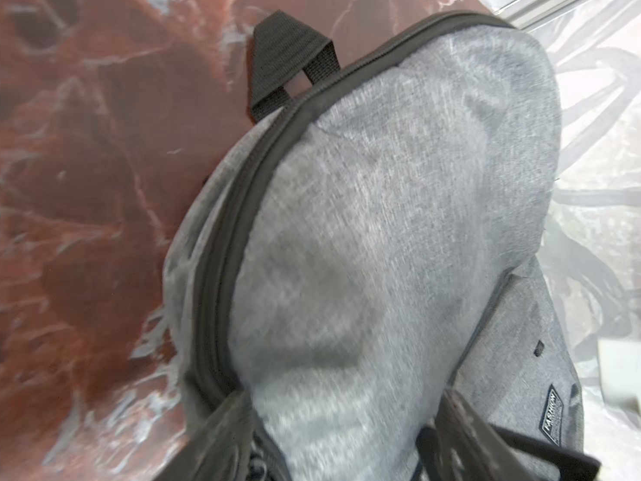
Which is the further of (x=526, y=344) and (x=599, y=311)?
(x=599, y=311)

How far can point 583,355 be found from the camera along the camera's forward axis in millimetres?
390

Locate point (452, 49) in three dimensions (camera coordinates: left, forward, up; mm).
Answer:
(-63, 132, 85)

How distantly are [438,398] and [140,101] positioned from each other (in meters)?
0.23

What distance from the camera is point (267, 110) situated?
14.4cm

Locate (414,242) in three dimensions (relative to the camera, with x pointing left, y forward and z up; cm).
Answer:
(-4.4, 13.2, -0.1)

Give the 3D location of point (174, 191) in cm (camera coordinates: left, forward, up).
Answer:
(5.8, 12.2, 1.8)

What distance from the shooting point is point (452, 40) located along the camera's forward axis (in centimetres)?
13.2

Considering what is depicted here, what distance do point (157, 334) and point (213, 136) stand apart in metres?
0.08

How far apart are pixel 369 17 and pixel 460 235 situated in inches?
6.06

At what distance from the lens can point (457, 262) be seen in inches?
6.61

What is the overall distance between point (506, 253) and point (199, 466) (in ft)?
0.82

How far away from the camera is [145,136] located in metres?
0.12

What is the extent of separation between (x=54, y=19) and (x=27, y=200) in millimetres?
57

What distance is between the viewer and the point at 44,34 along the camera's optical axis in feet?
0.33

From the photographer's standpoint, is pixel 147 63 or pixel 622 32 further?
pixel 622 32

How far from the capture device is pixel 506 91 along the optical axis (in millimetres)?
156

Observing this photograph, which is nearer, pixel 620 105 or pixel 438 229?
pixel 438 229

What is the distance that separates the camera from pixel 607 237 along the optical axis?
0.35 meters

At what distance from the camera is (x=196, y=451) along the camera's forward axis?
0.07 meters

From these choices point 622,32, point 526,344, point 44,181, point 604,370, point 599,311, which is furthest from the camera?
point 599,311

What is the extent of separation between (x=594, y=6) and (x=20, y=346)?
57.6cm

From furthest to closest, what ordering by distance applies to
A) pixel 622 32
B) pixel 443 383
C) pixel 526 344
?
1. pixel 622 32
2. pixel 526 344
3. pixel 443 383
